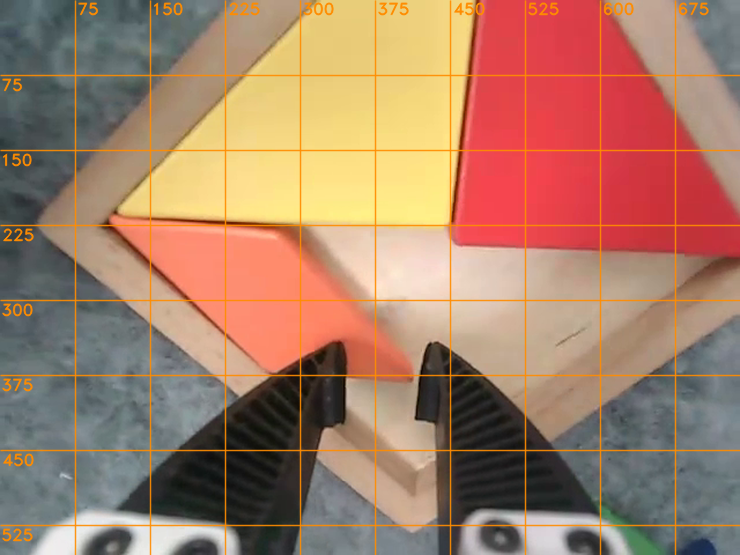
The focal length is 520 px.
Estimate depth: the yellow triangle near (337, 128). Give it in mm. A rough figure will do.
109 mm from the camera.
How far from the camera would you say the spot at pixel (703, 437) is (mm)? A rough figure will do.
149 mm.
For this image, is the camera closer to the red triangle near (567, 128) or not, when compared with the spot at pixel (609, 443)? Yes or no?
Yes
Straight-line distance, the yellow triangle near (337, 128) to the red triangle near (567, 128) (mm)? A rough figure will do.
Roughly 48 mm.
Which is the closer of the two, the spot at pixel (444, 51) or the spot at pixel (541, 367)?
The spot at pixel (444, 51) sits closer.
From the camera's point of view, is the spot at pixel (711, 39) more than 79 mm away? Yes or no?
Yes
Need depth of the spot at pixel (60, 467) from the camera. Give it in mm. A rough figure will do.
146 mm, roughly.
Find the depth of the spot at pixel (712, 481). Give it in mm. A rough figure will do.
Somewhere near 156 mm.
